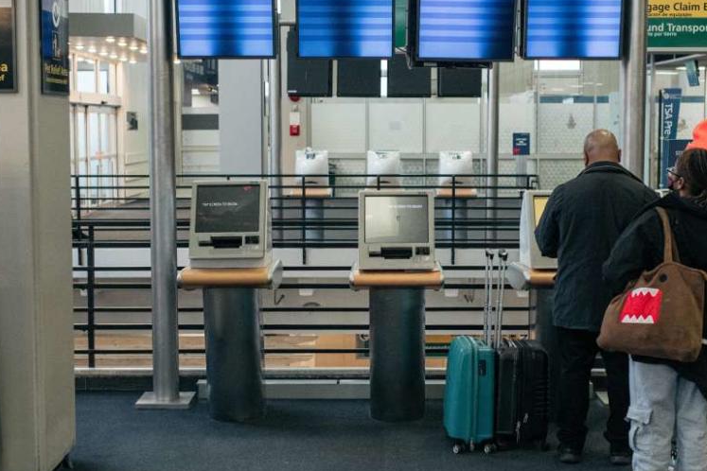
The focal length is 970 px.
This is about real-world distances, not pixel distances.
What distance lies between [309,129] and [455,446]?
1386 centimetres

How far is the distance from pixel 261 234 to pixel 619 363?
2229 mm

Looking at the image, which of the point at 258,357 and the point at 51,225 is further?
the point at 258,357

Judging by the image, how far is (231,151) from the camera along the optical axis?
41.7 ft

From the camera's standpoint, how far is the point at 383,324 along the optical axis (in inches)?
206

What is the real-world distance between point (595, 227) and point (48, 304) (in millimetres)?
2406

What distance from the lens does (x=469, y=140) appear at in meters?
18.1

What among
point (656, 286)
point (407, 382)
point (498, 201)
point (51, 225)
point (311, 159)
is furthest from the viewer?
point (498, 201)

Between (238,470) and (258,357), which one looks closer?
(238,470)

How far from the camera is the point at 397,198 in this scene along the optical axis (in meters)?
5.65

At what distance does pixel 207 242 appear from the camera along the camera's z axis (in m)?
5.67

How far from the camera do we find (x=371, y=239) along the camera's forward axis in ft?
17.9

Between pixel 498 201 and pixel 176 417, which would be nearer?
pixel 176 417

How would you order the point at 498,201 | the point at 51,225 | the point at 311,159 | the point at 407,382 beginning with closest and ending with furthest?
the point at 51,225 < the point at 407,382 < the point at 311,159 < the point at 498,201

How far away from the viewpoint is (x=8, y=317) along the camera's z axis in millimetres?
4068

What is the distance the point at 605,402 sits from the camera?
5.43 meters

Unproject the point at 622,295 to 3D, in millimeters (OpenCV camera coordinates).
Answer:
(1024, 229, 3669)

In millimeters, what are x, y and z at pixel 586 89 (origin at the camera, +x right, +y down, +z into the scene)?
(4389, -2755, 18117)

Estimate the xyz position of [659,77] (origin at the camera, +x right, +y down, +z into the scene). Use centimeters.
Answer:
(632, -327, 1980)

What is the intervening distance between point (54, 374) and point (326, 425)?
1498 millimetres

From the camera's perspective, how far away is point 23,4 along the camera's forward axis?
13.1ft

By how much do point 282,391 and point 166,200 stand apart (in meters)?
1.27

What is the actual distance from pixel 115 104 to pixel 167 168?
49.8 feet
